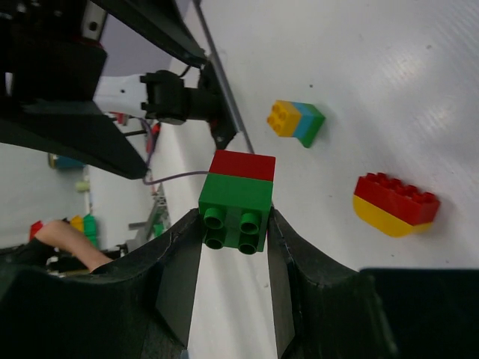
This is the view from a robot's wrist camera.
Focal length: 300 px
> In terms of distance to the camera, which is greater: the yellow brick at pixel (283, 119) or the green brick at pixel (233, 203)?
I think the yellow brick.
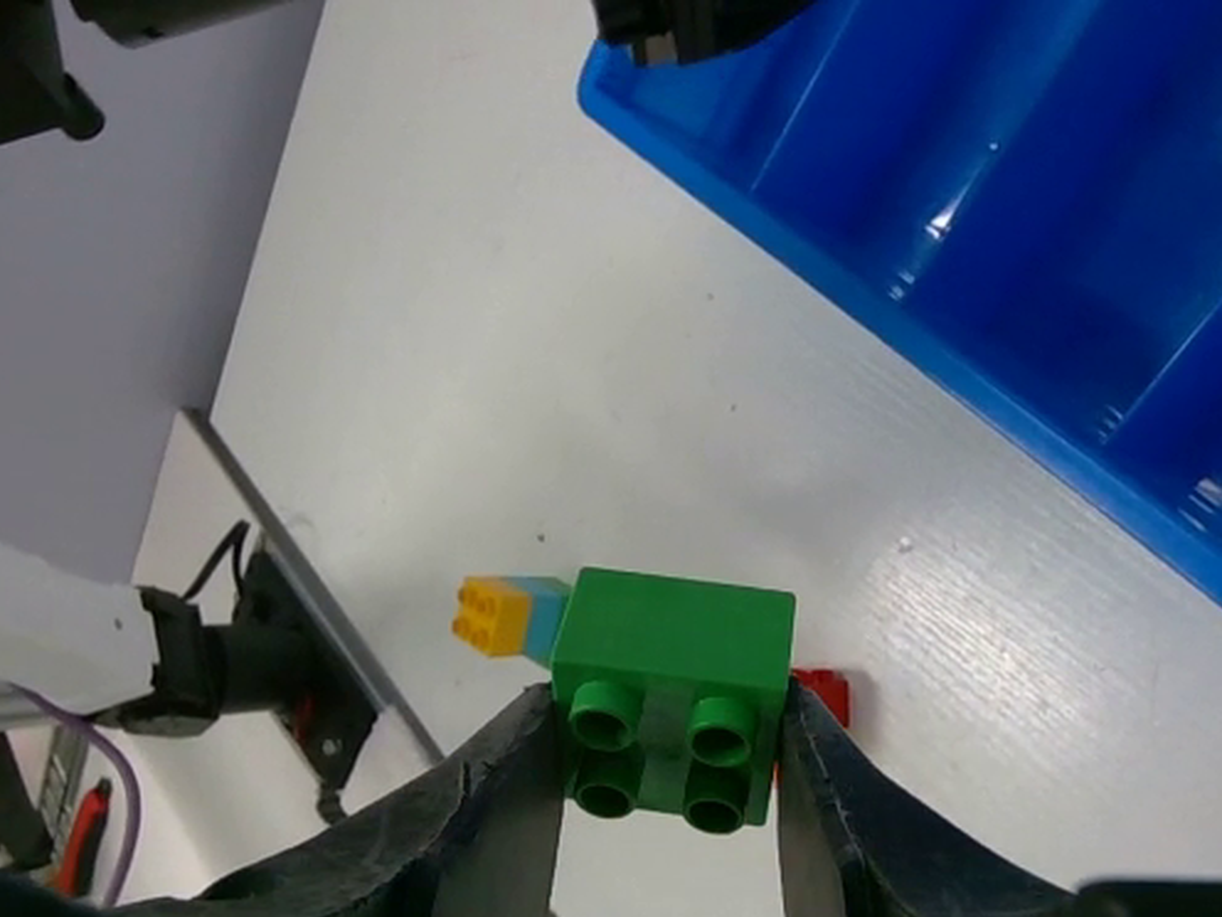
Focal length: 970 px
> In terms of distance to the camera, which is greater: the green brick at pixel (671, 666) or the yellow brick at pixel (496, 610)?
I think the yellow brick.
